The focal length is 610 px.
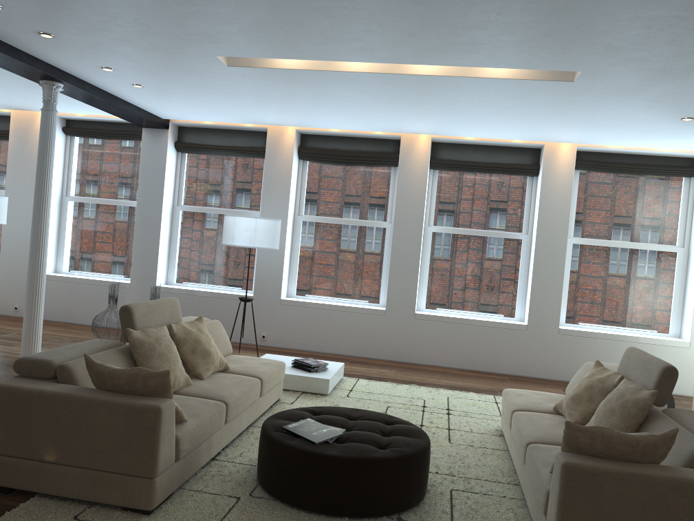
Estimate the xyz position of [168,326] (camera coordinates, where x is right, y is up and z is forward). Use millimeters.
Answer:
(-1337, -496, 4580)

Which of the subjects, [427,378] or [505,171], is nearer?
[427,378]

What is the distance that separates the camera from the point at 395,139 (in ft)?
27.5

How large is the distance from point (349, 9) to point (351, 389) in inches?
148

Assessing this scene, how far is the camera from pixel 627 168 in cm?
786

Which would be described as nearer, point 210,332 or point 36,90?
point 210,332

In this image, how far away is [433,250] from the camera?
838cm

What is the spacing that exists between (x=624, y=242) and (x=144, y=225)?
21.6 feet

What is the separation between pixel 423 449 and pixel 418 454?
0.07 m

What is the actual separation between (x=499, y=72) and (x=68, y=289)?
6816mm

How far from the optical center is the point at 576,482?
109 inches

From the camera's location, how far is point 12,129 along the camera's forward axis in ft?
29.5

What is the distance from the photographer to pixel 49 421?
3.18 metres

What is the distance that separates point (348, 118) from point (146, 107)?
2.58 metres

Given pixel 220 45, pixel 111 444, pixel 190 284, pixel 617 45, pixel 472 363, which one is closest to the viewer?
pixel 111 444

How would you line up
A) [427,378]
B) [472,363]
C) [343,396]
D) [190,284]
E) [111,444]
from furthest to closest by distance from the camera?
[190,284]
[472,363]
[427,378]
[343,396]
[111,444]

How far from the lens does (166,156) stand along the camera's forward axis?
8615mm

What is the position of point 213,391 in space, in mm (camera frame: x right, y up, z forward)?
(-931, -912, 4258)

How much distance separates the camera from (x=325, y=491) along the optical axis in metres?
3.27

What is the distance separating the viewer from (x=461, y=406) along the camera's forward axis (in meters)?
5.96

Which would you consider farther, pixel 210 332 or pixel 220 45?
pixel 210 332

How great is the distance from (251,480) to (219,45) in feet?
10.9

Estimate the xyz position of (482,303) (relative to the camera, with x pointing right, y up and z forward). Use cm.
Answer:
(184, -58, 828)
